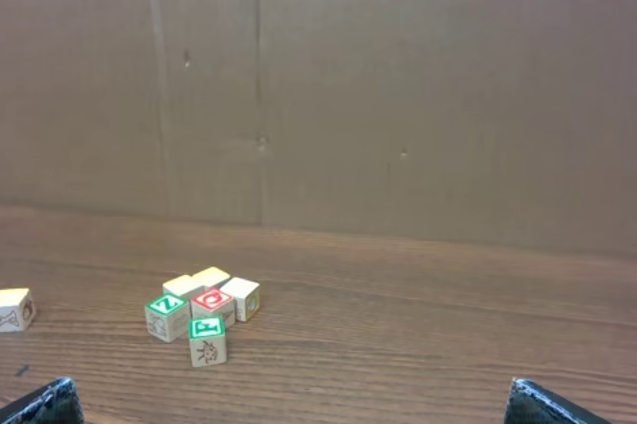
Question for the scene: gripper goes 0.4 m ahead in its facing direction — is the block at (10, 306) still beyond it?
no

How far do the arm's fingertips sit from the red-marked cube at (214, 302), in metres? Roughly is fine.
0.33

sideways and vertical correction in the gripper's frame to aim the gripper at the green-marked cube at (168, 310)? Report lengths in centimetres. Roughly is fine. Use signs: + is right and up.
-11, -15

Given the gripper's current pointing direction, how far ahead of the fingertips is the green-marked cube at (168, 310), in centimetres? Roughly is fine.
27

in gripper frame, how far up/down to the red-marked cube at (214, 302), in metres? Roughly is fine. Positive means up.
-0.15

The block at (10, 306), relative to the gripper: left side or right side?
left

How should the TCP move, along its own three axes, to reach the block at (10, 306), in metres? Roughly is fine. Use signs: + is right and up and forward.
-0.27, -0.16, 0.28

